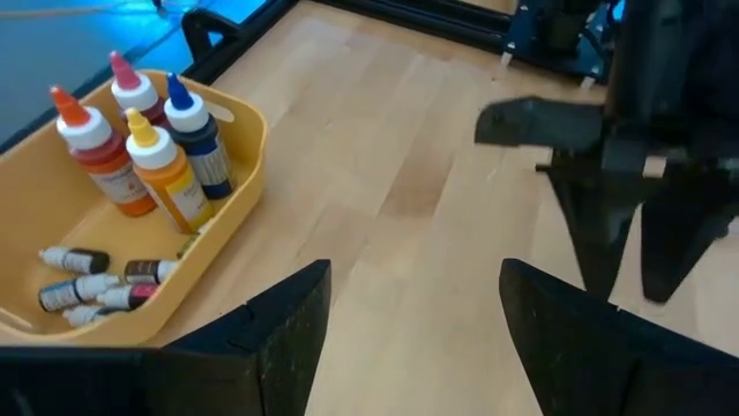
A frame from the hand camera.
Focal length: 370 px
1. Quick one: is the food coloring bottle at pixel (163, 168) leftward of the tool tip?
Yes
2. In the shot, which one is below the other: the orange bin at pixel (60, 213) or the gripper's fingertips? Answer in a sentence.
In the shot, the gripper's fingertips are below the orange bin at pixel (60, 213).
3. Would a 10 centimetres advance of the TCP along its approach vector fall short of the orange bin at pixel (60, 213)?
Yes
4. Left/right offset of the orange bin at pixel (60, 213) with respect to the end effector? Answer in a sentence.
Seen from the wrist camera, the orange bin at pixel (60, 213) is offset from the fingertips by 25.8 centimetres left.
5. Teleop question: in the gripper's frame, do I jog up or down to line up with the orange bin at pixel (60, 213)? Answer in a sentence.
For pointing at the orange bin at pixel (60, 213), the required vertical shift in the tool frame is down.
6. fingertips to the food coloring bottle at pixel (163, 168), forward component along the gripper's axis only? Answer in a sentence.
Only counting the approach direction, the food coloring bottle at pixel (163, 168) is forward of the fingertip plane by 15.0 centimetres.
